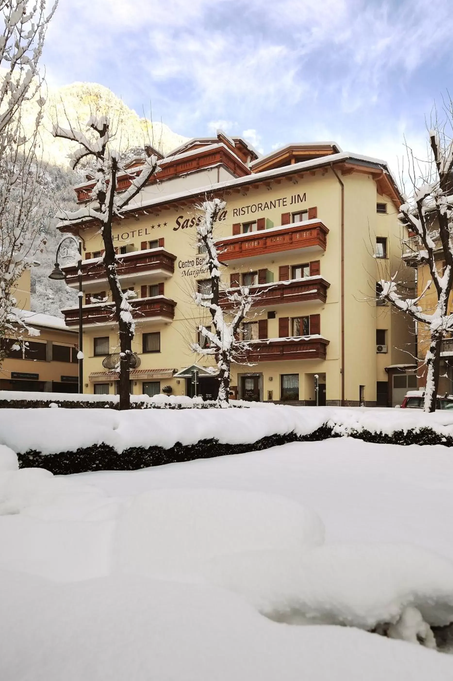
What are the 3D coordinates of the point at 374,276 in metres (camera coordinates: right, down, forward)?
(9.47, -4.13, 29.15)

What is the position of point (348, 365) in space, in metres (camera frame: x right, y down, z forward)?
(7.13, 1.48, 26.66)

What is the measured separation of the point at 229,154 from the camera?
110 feet

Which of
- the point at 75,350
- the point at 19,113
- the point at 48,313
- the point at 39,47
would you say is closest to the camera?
the point at 39,47

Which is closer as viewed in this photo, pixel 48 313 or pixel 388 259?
pixel 388 259

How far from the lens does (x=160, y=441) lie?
8.21 meters

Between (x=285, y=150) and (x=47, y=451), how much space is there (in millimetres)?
28691

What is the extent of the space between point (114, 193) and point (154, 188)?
23.6m

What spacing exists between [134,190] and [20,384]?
2589 cm

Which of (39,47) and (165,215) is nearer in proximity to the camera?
(39,47)

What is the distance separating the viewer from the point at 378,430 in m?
11.6

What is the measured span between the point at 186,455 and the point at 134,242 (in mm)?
28994

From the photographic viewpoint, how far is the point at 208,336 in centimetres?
1941

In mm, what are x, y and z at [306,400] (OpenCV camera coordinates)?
(4748, 3572, 27021)

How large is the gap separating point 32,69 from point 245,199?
83.7ft

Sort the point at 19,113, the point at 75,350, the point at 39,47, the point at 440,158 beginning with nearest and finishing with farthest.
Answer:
the point at 39,47 → the point at 19,113 → the point at 440,158 → the point at 75,350

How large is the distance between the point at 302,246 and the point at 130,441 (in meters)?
21.8

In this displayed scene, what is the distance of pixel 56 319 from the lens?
39.1m

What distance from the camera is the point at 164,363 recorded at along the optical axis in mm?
32110

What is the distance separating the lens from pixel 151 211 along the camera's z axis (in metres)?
33.9

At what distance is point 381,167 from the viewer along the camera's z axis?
28244mm

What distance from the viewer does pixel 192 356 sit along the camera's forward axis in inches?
1221

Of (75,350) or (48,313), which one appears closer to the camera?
(75,350)
